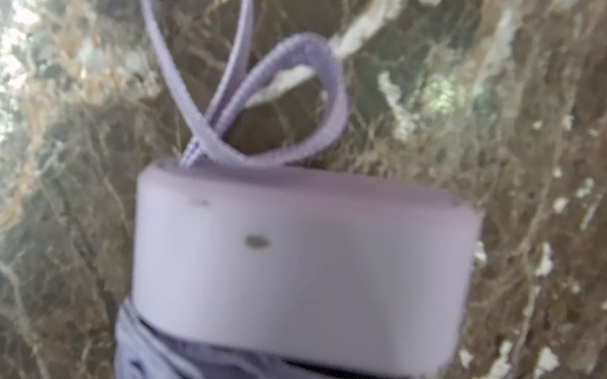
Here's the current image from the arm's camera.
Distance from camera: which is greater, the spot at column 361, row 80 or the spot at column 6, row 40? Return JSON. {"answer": "spot at column 361, row 80"}
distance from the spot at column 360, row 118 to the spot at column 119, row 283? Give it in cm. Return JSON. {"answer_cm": 6.2}
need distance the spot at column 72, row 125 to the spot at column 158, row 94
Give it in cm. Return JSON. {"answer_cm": 1.7}
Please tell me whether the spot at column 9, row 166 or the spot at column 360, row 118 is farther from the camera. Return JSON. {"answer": "spot at column 360, row 118"}
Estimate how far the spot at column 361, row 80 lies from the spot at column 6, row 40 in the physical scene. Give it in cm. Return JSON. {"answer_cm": 6.9}
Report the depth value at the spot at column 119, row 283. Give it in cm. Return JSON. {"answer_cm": 8.3}
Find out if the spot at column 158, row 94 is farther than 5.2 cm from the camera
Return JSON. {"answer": true}
